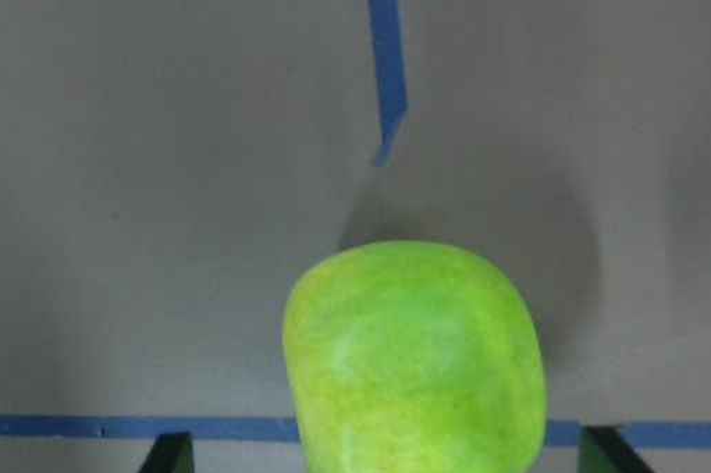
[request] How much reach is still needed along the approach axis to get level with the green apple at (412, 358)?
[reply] Around 3.4 cm.
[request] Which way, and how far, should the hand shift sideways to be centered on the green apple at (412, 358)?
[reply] 1.1 cm right.
